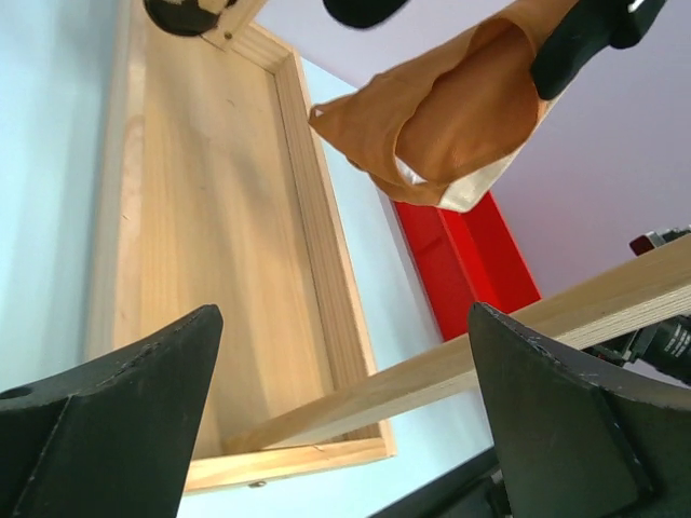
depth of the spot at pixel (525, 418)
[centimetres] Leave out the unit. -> 10.2
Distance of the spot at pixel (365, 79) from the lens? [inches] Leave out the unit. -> 34.0
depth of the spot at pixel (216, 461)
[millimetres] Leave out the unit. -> 261
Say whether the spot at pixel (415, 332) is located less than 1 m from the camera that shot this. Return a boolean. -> true
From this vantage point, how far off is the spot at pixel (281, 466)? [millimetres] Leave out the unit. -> 289
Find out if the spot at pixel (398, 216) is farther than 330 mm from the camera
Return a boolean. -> true
